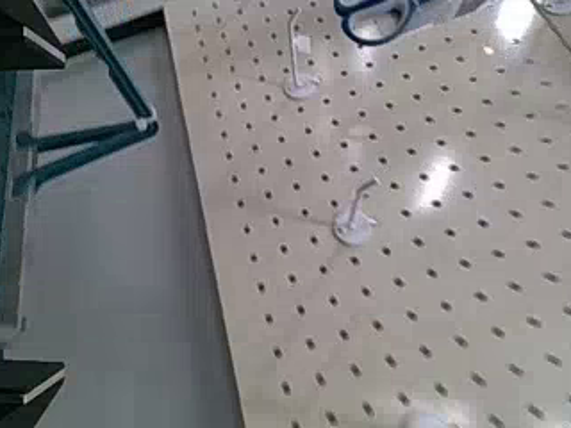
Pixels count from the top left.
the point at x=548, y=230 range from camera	34 cm
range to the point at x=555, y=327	31 cm
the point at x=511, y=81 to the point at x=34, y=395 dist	46 cm
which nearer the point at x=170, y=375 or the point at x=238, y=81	The point at x=170, y=375
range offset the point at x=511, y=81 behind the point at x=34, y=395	30 cm
